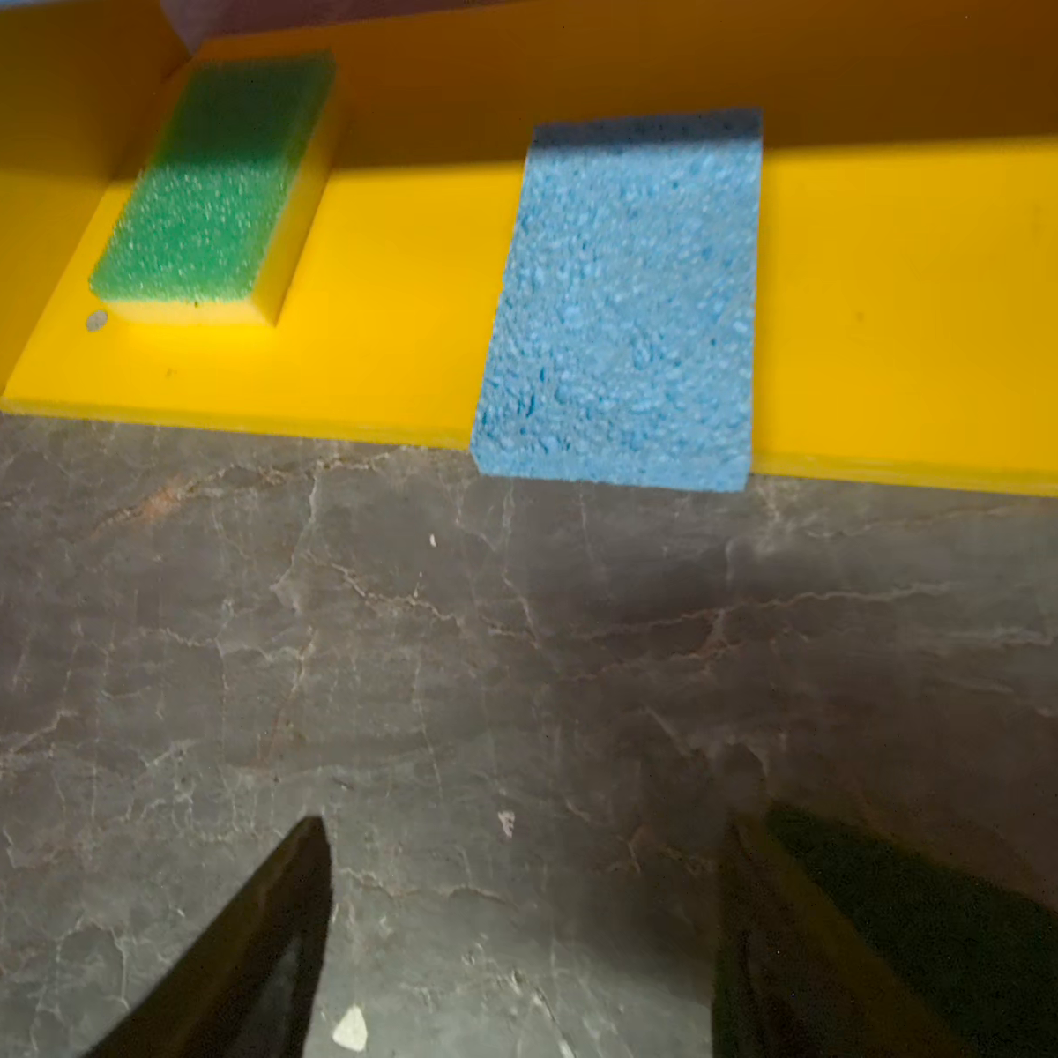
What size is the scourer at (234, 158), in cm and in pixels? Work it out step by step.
True size ~ 11.2 cm
Edges: (175, 322), (270, 59)
Size in the image = sqrt((270 - 175)**2 + (322 - 59)**2) = 280 px
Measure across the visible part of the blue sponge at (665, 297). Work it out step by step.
True size ~ 7.3 cm
Edges: (503, 292), (754, 301)
Size in the image = sqrt((754 - 503)**2 + (301 - 292)**2) = 251 px
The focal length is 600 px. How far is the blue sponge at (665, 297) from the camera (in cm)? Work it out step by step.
Distance from the camera = focal length * true size / size in the image = 600 * 7.3 / 251 = 17.5 cm
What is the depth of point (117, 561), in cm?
21.4
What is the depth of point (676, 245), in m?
0.178
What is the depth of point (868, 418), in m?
0.164
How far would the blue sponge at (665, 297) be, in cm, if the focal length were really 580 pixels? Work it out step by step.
Distance from the camera = focal length * true size / size in the image = 580 * 7.3 / 251 = 16.9 cm
